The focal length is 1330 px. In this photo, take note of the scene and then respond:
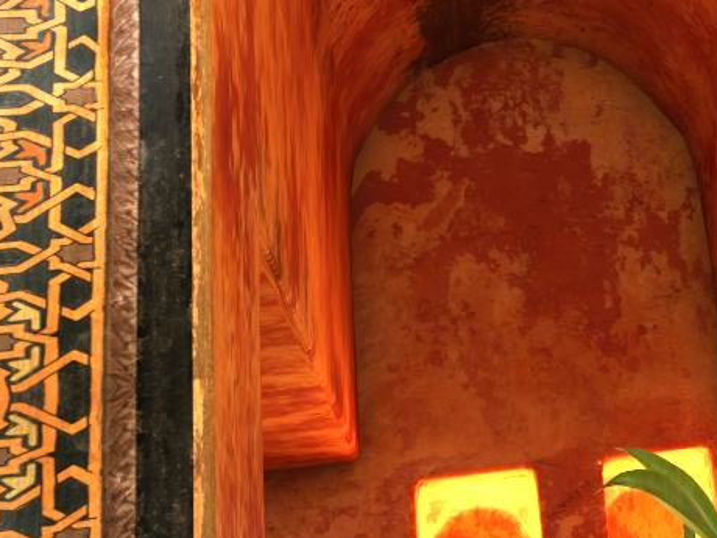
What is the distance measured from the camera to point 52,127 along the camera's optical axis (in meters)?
3.46

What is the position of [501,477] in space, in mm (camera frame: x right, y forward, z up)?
(805, 7677, -1185)

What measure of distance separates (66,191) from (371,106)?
467 cm

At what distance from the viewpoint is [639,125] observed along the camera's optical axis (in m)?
8.08

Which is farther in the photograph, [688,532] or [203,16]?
[688,532]

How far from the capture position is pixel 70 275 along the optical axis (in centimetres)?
334

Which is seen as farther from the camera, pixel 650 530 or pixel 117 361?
pixel 650 530

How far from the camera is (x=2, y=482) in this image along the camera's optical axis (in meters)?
3.20

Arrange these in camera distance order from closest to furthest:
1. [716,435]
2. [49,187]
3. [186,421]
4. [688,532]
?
1. [186,421]
2. [49,187]
3. [688,532]
4. [716,435]

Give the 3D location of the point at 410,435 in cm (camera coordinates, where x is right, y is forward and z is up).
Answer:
(31, 759, -92)

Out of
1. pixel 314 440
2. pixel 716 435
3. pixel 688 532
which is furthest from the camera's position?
pixel 716 435

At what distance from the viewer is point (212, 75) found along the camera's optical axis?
3.51 meters

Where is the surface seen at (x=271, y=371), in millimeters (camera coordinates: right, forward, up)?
(-307, 5672, -408)

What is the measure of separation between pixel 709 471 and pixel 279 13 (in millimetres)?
3863

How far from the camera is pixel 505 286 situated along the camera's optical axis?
7.82 metres

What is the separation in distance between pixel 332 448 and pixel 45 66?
156 inches

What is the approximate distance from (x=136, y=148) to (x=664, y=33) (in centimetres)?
460

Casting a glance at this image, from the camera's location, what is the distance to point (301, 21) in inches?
229

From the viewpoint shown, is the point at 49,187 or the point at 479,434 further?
the point at 479,434

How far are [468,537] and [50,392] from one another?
5.24m

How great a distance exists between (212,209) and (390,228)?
465 cm

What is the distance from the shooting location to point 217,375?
3.28 metres

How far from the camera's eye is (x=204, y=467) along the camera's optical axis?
3.17m
